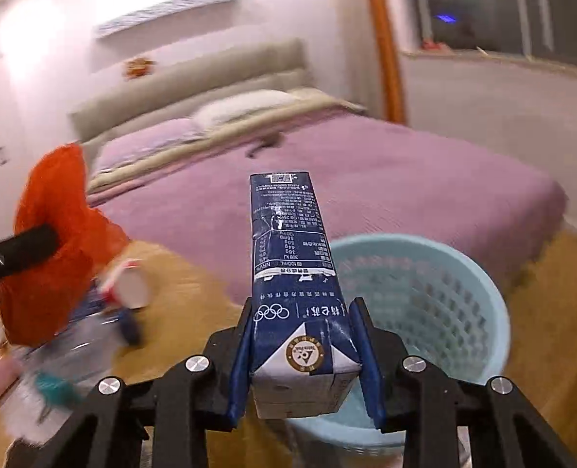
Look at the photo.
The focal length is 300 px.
- pixel (435, 54) camera range: 1569 millimeters.
- camera range to pixel (473, 151): 975 millimeters.
- nearer of pixel (231, 213) and pixel (267, 103): Pixel (231, 213).
- pixel (269, 233) observed depth: 145 millimeters.
- direct distance pixel (231, 213)–pixel (473, 151): 929 millimeters.
- pixel (512, 114) depth from viewpoint: 1251 millimeters.
- pixel (198, 265) distance from lens: 716 millimeters.
